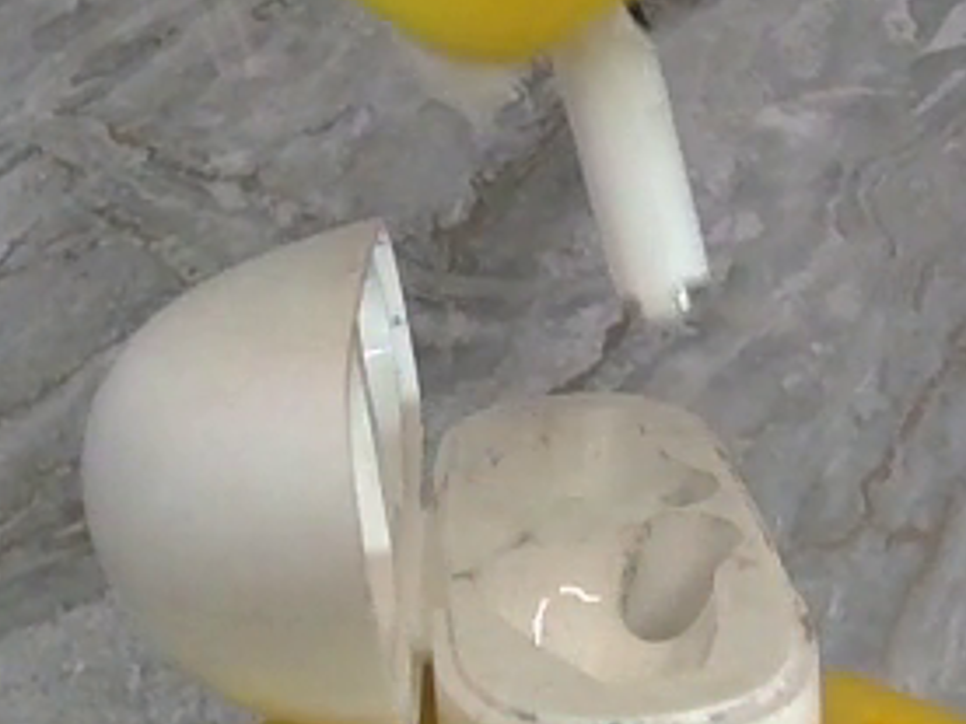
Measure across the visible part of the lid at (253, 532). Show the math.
Real size: about 2.5 cm
Endpoints: (253, 260), (253, 711)
Size in pixels = 711 - 260 = 451 px
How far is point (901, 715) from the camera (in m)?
0.08
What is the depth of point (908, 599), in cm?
25.9
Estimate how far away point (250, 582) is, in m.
0.07
